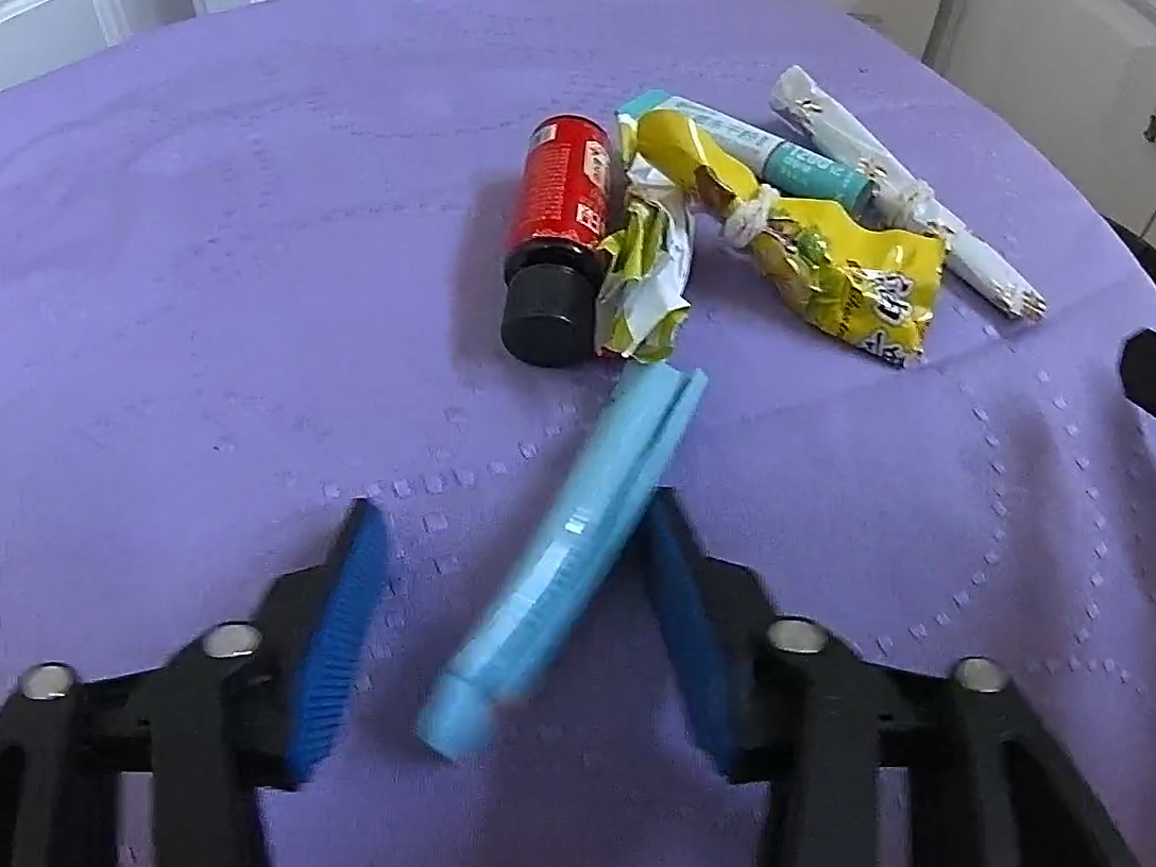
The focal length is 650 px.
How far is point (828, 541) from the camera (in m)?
0.115
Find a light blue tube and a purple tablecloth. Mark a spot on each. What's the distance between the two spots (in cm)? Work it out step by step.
Light blue tube: pixel (557, 566), depth ~ 10.2 cm
Purple tablecloth: pixel (78, 300), depth ~ 16.4 cm
Difference across the image ~ 14.6 cm
Depth difference = 16.4 - 10.2 = 6.2 cm
Straight-line distance = sqrt(difference across the image**2 + depth difference**2) = sqrt(14.6**2 + 6.2**2) = 15.9 cm
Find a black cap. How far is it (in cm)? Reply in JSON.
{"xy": [550, 316], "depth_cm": 13.3}
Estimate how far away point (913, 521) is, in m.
0.116
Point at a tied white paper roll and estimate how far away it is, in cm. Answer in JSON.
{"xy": [898, 190], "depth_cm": 16.9}
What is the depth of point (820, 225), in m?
0.143
